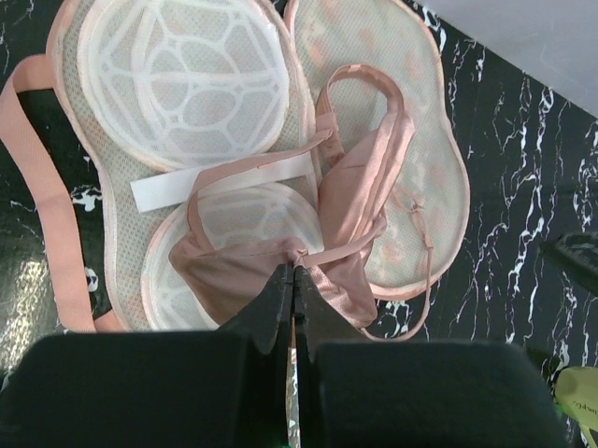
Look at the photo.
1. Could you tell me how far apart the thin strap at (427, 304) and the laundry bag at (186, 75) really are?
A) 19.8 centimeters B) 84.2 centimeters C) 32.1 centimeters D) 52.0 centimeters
C)
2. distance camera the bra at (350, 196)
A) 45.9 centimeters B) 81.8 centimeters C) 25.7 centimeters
C)
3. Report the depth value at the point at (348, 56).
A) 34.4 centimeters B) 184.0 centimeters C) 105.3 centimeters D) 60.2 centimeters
A)
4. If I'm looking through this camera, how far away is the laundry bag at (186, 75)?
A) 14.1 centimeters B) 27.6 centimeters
B)
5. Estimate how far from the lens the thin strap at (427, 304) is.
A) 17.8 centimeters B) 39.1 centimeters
B)
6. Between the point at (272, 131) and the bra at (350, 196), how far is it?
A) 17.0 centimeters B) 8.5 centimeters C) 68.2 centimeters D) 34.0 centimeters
B)
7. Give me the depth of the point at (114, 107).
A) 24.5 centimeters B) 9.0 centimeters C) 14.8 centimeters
A)
